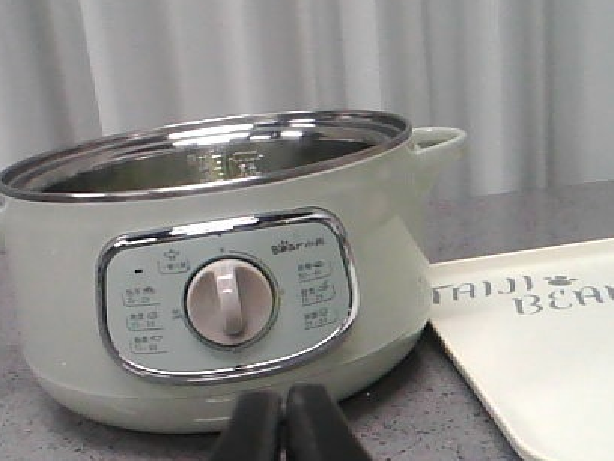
From this vantage point, how far off is pixel (0, 202)? (Unit: inches)
~14.8in
how far away is pixel (172, 280) from pixel (160, 261)
(Unit: inches)
~0.4in
Estimate depth: pixel (205, 149). (Unit: inches)
~20.8in
Which one is more distant from the lens: pixel (160, 261) or pixel (316, 122)?
Pixel (316, 122)
what depth is pixel (244, 146) at
(Unit: inches)
~20.9in
